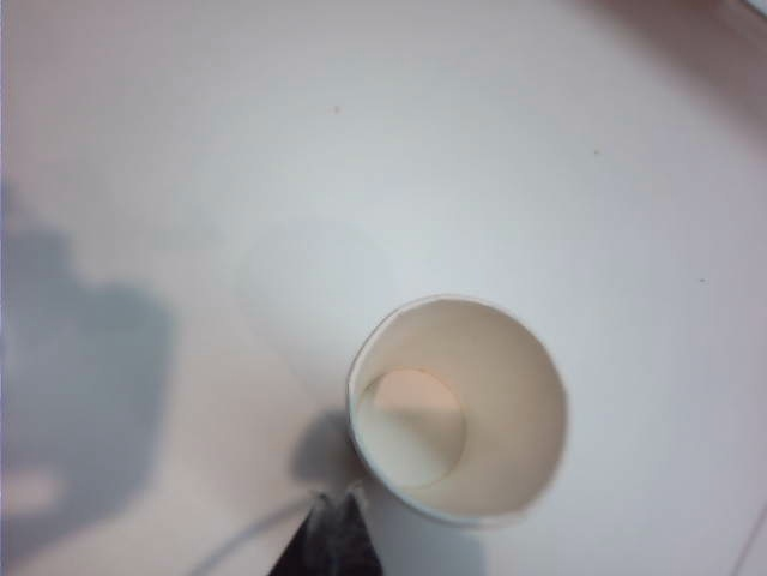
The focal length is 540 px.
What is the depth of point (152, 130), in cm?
29.0
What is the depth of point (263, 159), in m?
0.30
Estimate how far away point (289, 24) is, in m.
0.33
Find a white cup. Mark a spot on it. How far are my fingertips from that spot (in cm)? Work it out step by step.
Where the fingertips would meet: pixel (339, 498), depth ≈ 9.6 cm
White cup: pixel (457, 402), depth ≈ 26.7 cm
Ahead = object depth - fingertip depth = 26.7 - 9.6 = 17.1 cm
Right of the fingertips ≈ 4.2 cm
Down from the fingertips ≈ 2.0 cm
Distance = √(ahead² + right² + down²) = √(17.1² + 4.2² + 2.0²) = 17.7 cm
